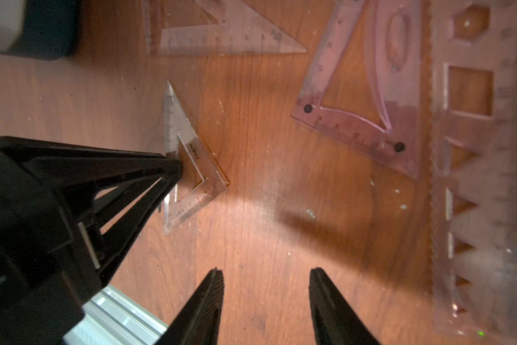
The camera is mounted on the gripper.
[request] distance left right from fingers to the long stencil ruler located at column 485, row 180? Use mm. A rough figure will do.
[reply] Right 92 mm
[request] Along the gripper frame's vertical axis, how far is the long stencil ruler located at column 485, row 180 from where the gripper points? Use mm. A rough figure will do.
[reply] Up 48 mm
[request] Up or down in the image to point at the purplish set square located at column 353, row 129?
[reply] Up
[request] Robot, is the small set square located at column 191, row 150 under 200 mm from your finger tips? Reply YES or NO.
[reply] YES
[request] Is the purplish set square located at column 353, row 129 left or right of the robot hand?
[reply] Right
